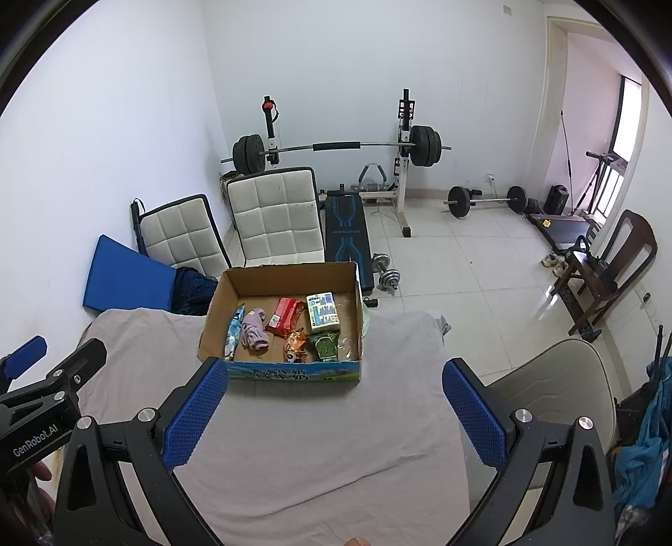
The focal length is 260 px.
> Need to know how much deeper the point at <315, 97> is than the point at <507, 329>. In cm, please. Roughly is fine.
Looks like 23 cm.
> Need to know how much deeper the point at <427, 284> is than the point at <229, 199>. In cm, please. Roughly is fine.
Looks like 62 cm.
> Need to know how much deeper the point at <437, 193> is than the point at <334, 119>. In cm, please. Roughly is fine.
Looks like 55 cm.
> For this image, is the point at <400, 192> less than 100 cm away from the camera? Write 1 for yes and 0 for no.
0
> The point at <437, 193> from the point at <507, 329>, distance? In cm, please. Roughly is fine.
Around 151 cm, point to point.
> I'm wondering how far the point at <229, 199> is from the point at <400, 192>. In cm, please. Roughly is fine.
Looks like 146 cm.
